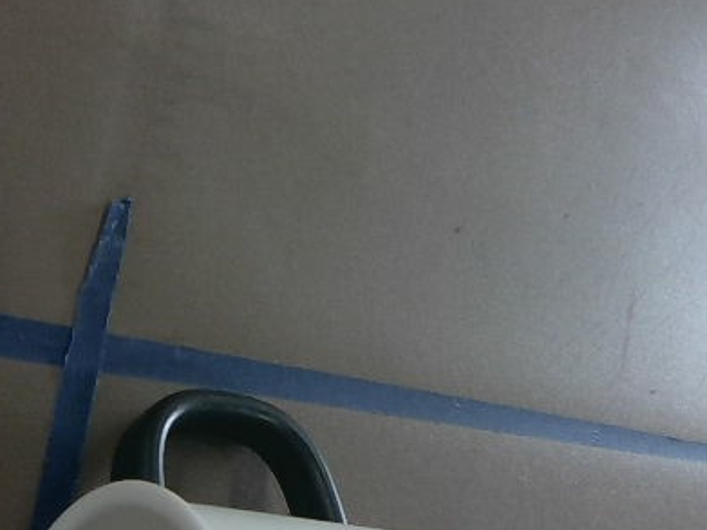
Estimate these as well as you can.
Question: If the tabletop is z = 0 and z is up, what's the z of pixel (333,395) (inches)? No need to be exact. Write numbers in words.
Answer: zero inches

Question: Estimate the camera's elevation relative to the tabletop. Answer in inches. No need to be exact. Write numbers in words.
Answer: eight inches

